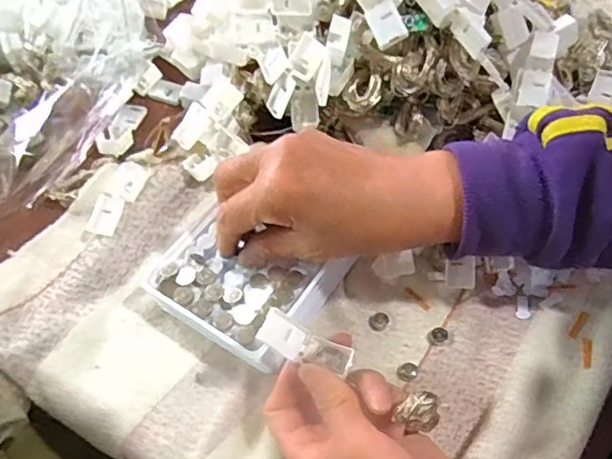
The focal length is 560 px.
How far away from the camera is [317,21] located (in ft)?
1.336

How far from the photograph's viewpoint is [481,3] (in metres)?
0.368

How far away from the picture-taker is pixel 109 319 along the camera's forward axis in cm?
37.5

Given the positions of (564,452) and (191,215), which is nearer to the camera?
(564,452)

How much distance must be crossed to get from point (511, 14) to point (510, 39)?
16 mm

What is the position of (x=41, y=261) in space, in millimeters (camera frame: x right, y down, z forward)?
(-178, 26, 411)

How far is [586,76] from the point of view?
0.437 m

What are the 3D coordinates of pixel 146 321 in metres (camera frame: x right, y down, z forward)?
(-0.102, 0.062, 0.373)

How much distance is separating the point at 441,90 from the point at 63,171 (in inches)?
10.99

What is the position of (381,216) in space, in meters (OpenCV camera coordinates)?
(0.041, -0.005, 0.299)

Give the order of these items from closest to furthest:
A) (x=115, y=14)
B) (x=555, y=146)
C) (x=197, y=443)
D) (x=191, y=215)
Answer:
(x=555, y=146)
(x=197, y=443)
(x=191, y=215)
(x=115, y=14)

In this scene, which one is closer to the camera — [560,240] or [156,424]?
[560,240]

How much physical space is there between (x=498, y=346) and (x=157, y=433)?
0.216 metres

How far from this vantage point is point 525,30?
1.278 feet

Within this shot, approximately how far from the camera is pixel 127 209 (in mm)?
409

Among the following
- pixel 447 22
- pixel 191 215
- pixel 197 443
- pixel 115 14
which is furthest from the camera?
pixel 115 14

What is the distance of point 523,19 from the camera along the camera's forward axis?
390 millimetres

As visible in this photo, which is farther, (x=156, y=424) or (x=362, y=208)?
(x=156, y=424)

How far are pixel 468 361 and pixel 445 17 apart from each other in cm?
21.6

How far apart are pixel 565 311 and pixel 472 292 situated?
0.062 meters

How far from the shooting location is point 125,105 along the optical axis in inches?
19.30

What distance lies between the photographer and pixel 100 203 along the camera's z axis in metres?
0.412

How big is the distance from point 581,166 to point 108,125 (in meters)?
0.352
